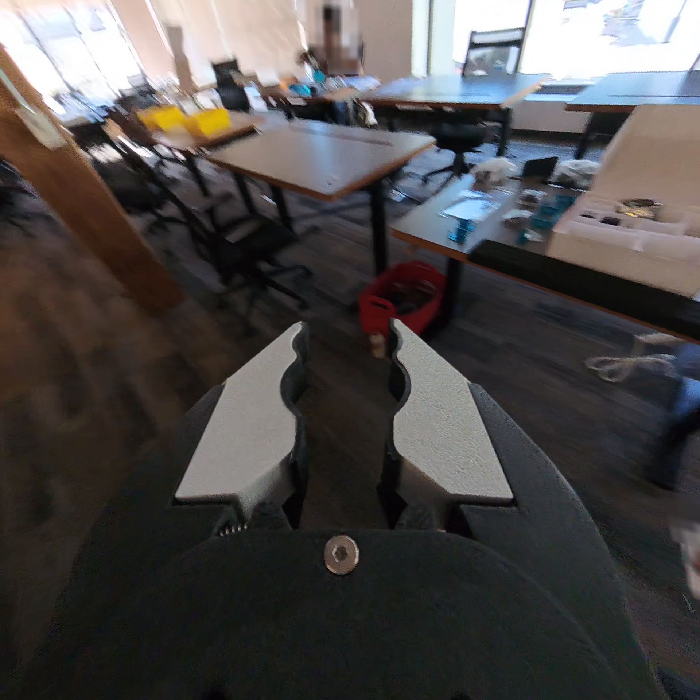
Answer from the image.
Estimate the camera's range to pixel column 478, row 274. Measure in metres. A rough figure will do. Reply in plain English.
1.9 m.
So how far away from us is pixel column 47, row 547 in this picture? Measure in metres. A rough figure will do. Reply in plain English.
I'd say 1.2 m.
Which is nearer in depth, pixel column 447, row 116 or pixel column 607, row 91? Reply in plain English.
Pixel column 607, row 91, I think.
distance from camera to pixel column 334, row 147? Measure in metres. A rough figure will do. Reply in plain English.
Around 1.6 m.
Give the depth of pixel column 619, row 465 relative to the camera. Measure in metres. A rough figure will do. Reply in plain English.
Its depth is about 1.1 m.
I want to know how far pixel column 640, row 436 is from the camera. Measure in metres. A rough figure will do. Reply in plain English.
The camera is 1.2 m from pixel column 640, row 436.
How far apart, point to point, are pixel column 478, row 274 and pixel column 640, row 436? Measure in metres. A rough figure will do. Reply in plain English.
Roughly 1.2 m in a straight line.
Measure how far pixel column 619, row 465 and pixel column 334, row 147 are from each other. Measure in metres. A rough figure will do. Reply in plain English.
Around 2.0 m.
